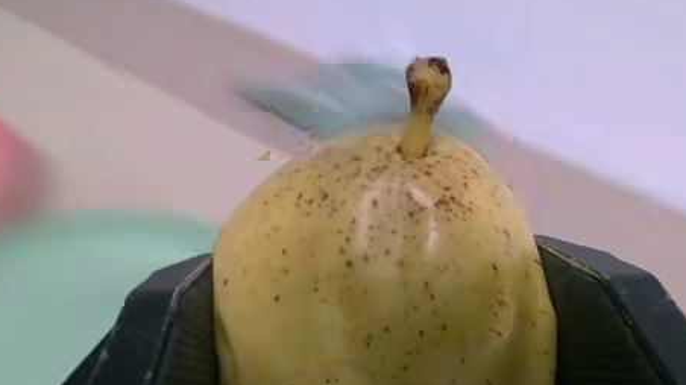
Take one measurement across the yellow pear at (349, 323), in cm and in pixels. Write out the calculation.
True span ≈ 4.6 cm
Opposite edges: (217, 335), (551, 305)
Span in the image = √((551 - 217)² + (335 - 305)²) = 335 px
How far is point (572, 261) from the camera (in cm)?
8.3
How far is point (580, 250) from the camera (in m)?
0.088
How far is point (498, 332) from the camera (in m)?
0.077
